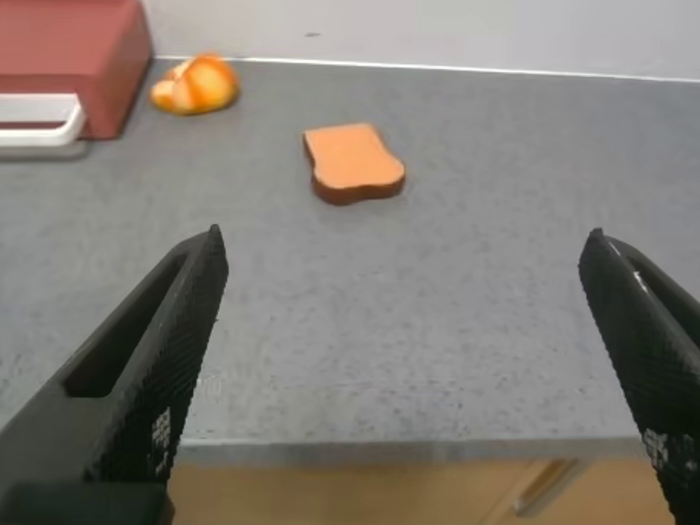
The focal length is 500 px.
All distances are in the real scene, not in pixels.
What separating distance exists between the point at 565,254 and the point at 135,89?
21.28 inches

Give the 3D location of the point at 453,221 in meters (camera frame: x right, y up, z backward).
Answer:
(0.105, 0.041, -0.500)

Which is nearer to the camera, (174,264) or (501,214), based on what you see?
(174,264)

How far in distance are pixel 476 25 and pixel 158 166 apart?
46.9cm

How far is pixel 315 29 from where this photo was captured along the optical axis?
69.1 centimetres

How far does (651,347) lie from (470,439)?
277 mm

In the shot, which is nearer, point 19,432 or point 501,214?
point 19,432

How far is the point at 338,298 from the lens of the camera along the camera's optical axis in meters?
0.43

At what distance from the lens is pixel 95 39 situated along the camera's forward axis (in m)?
0.58

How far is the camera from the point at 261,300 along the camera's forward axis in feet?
1.39

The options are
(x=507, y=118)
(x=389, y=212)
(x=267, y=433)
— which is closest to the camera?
(x=267, y=433)

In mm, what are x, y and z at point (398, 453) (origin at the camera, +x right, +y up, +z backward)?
(34, -133, -345)

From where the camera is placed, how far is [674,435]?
8.3 cm

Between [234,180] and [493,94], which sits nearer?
[234,180]

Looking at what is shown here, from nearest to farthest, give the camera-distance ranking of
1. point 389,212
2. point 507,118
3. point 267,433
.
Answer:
point 267,433, point 389,212, point 507,118

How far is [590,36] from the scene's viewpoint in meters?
0.70

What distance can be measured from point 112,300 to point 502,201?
38.6 cm

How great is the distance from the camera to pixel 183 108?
597 mm

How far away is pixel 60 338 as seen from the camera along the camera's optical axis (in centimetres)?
39.0

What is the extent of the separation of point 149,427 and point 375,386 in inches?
11.90

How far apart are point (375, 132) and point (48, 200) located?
343 millimetres

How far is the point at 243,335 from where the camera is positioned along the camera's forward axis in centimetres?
39.7

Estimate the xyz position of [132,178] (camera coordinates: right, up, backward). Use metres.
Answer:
(-0.226, 0.087, -0.526)
